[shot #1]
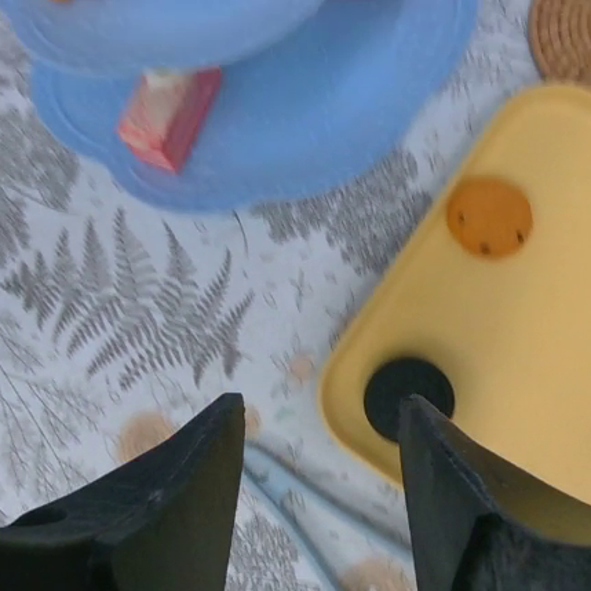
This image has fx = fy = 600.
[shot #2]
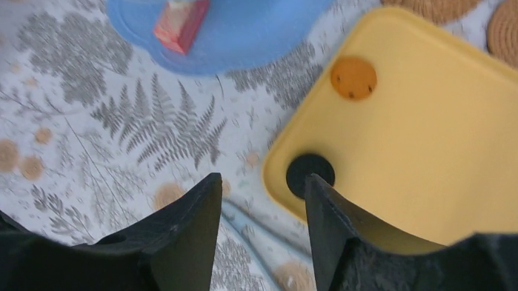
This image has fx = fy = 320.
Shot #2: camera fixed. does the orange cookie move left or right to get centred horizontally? Left
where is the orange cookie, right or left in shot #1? Right
